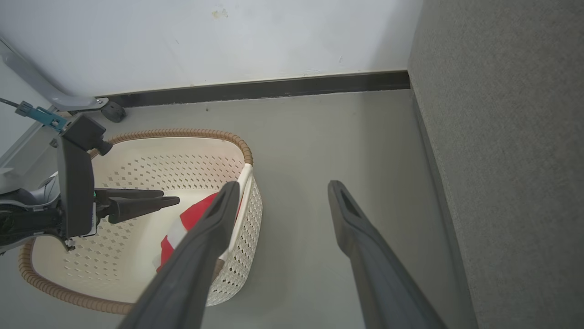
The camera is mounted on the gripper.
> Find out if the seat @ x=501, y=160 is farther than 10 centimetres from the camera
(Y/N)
Y
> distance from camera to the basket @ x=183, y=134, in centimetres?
About 33.8 centimetres from the camera.
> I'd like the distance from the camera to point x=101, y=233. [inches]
Roughly 14.5 inches.
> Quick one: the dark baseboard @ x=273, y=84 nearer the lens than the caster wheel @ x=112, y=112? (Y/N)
Y
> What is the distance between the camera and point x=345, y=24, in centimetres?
The camera is 41.7 centimetres from point x=345, y=24.
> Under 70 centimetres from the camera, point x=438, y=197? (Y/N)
Y
